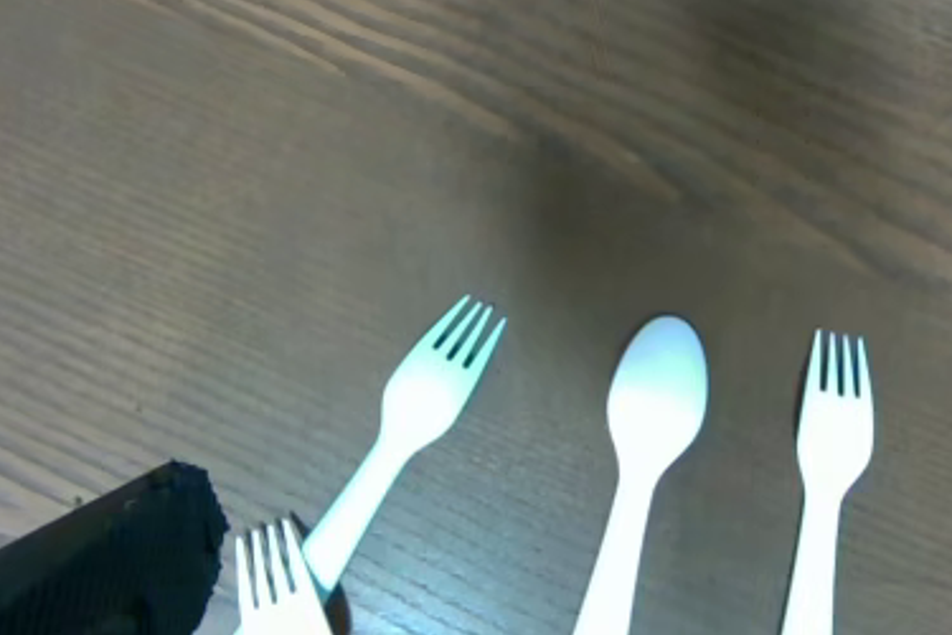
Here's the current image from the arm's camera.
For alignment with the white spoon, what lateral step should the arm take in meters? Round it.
right: 0.02
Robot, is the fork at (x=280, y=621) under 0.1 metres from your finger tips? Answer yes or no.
No
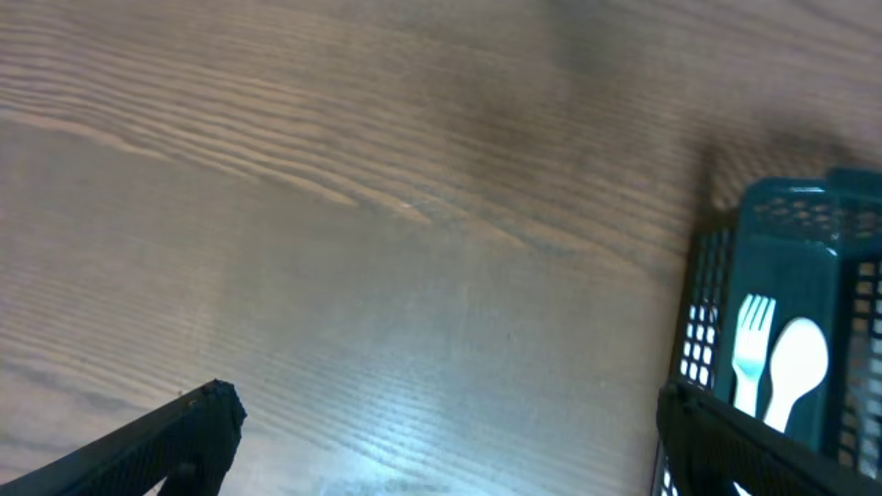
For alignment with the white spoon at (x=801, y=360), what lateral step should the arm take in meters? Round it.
right: 0.25
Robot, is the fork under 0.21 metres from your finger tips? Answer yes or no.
No
